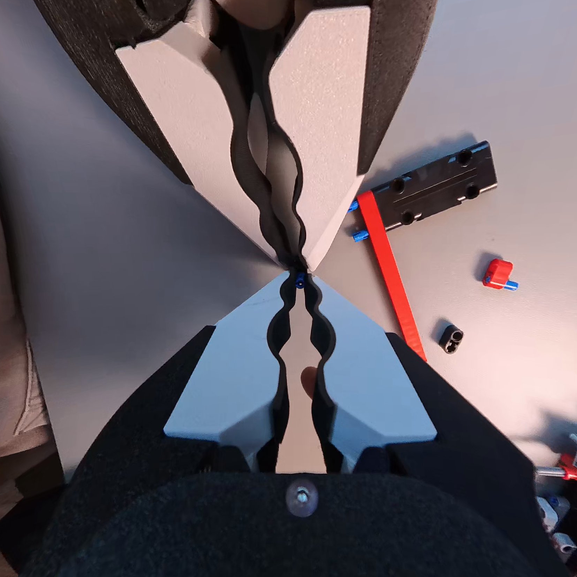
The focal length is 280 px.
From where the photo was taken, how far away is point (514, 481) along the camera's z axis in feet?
0.167

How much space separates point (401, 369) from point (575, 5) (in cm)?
17.5

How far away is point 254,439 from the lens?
6.8cm

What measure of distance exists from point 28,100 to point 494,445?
23.8 cm

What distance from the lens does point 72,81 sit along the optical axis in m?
0.150

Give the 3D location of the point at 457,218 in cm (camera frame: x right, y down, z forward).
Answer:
(9.0, -3.6, 14.4)

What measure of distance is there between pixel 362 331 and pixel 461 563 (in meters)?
0.060

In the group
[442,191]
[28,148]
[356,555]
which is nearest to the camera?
[356,555]

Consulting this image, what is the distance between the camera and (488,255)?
146 millimetres

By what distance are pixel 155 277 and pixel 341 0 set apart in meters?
0.150

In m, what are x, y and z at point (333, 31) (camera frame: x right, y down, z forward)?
(0.011, -0.058, 0.067)

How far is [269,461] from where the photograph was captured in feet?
0.633

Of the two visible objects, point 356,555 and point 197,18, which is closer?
point 356,555

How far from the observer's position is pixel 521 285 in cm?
14.8

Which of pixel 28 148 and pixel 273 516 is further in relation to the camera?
pixel 28 148

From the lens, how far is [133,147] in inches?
6.08

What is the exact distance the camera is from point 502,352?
0.158 m

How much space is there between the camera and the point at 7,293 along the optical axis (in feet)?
0.549

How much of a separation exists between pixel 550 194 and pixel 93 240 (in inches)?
9.70

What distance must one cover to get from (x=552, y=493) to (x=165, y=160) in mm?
303

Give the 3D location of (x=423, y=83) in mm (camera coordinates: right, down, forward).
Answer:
(64, -95, 132)

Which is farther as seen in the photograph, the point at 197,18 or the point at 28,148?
the point at 28,148

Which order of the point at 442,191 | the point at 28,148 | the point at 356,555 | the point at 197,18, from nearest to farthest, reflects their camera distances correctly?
1. the point at 356,555
2. the point at 197,18
3. the point at 442,191
4. the point at 28,148
